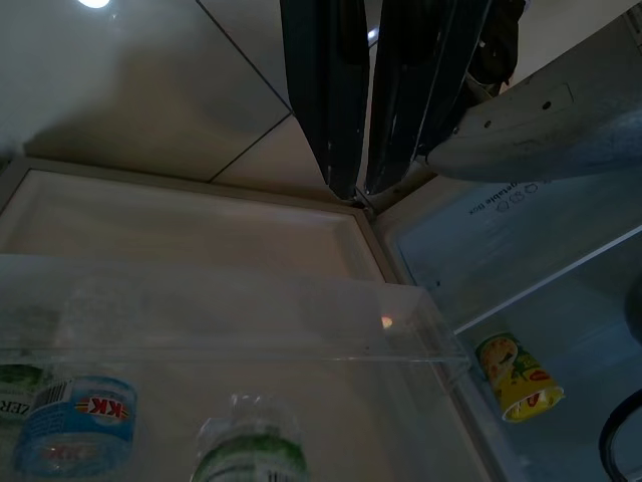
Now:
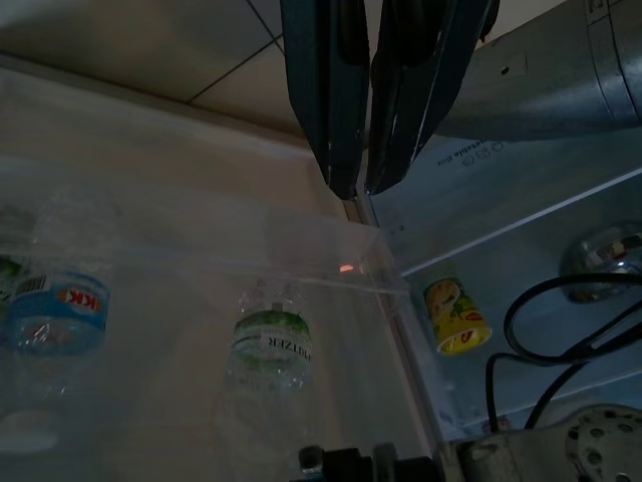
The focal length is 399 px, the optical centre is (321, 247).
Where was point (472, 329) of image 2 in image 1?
[540, 391]
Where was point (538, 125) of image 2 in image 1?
[595, 158]
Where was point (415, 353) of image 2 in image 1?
[481, 427]
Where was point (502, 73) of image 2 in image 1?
[543, 108]
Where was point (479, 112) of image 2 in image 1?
[523, 153]
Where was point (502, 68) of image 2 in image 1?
[542, 104]
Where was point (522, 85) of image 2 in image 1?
[569, 119]
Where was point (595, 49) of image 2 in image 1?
out of view
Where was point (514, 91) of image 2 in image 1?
[561, 126]
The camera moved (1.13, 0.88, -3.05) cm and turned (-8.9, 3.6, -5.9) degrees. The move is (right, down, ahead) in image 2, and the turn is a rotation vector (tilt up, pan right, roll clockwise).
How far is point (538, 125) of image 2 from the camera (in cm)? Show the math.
In image 1: (595, 158)
Lens distortion: small
With the camera's turn undone = (595, 158) rotated by (8.9, -3.6, 5.9) degrees = (581, 123)
Disparity in x = 581 - 538 = 43 px
Pixels from centre = 581 - 321 = 260 px
Depth = (focal length × move right - pixels from centre × move ahead) / disparity = (399 × 1.13 - 260 × (-3.05)) / 43 = (450.87 - (-793)) / 43 = 1243.87 / 43 = 28.9 cm
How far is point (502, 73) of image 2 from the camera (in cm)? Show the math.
In image 1: (543, 108)
Lens distortion: small
With the camera's turn undone = (543, 108) rotated by (8.9, -3.6, 5.9) degrees = (541, 64)
Disparity in x = 541 - 502 = 39 px
Pixels from centre = 541 - 321 = 220 px
Depth = (focal length × move right - pixels from centre × move ahead) / disparity = (399 × 1.13 - 220 × (-3.05)) / 39 = (450.87 - (-671)) / 39 = 1121.87 / 39 = 28.8 cm
